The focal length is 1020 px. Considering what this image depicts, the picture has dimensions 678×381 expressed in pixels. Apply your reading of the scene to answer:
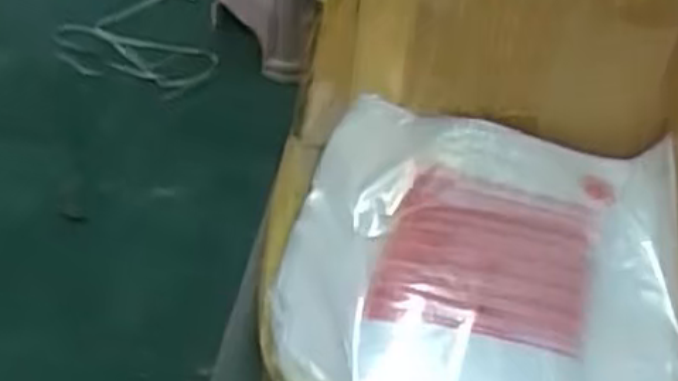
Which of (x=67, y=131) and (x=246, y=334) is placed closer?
(x=246, y=334)

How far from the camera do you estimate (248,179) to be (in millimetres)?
1881

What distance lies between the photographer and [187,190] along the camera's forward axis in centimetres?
187.0

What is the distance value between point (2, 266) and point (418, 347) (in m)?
1.228

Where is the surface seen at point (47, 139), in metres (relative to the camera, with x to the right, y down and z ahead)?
(-0.547, -0.097, 1.964)

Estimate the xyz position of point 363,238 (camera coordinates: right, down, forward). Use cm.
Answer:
(2.0, 3.9, 83.0)

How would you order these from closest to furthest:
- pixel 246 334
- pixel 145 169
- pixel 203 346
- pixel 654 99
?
pixel 246 334 < pixel 654 99 < pixel 203 346 < pixel 145 169

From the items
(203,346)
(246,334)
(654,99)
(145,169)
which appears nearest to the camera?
(246,334)

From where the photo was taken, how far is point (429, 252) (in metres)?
0.809

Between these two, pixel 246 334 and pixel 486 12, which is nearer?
pixel 246 334

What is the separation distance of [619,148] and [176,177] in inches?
43.87

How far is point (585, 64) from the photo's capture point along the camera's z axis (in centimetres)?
88.6

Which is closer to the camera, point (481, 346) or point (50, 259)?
point (481, 346)

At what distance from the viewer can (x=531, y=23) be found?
0.869m

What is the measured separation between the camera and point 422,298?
0.765 meters

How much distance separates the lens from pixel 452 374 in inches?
28.35

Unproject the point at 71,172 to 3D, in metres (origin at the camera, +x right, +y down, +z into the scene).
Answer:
(-0.485, -0.035, 1.896)

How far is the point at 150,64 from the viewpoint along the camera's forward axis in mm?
2033

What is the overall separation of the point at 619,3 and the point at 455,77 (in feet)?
0.529

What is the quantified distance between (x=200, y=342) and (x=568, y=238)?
3.022 ft

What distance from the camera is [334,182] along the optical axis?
877mm

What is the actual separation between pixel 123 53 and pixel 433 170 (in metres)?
1.291

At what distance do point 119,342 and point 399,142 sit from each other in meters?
0.925
